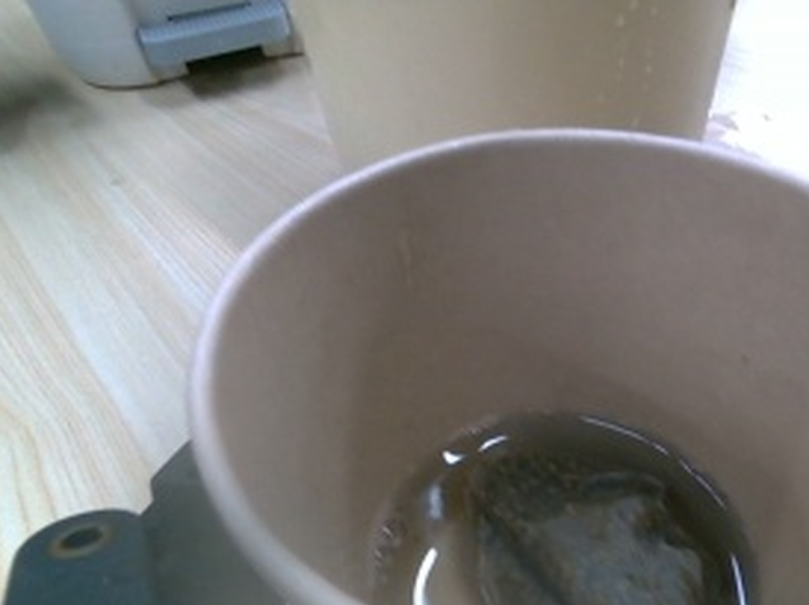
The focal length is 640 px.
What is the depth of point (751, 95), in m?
0.281
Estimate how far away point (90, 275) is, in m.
0.213
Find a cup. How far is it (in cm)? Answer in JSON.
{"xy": [438, 69], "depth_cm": 16.6}
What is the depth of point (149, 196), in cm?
24.9
